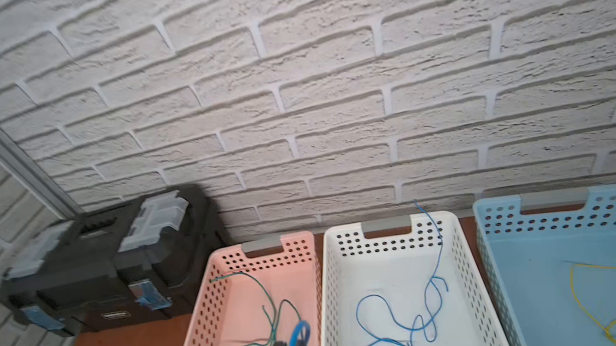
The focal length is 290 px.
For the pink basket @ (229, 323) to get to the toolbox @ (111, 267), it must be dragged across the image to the left.
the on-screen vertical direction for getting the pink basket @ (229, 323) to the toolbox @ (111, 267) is up
